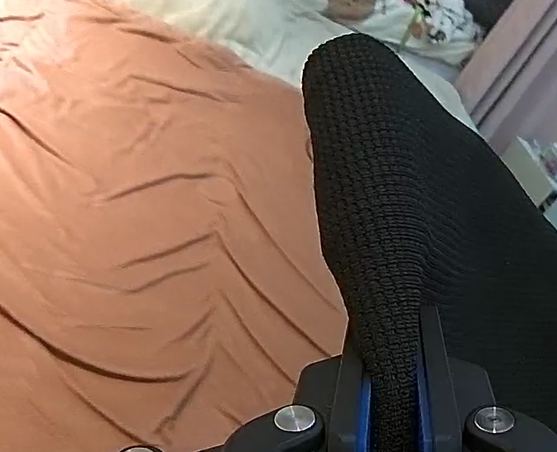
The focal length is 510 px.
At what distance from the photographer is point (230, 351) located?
0.524 metres

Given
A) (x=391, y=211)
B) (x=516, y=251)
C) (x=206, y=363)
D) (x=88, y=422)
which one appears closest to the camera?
(x=391, y=211)

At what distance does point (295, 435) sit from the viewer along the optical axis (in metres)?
0.079

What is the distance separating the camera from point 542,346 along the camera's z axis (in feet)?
0.418

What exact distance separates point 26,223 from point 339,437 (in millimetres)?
518

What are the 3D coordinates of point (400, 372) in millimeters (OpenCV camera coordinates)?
(24, 30, 98)

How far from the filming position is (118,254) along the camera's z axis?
1.795 ft

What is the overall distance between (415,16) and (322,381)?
177.9 cm

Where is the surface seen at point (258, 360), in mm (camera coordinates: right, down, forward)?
(-25, 143, 532)

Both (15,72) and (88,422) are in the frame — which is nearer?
(88,422)

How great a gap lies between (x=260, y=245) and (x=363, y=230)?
0.562 meters

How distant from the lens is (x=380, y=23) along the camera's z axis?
162.9 centimetres

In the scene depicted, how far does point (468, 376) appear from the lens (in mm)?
89

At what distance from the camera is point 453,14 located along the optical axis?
165.5 cm

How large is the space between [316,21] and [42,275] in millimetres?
1249

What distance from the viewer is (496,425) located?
7.2 centimetres

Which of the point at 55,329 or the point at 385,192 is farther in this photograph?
the point at 55,329

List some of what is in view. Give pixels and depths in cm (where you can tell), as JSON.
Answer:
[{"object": "bed", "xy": [12, 234], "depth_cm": 49.0}, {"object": "pants", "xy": [434, 242]}]
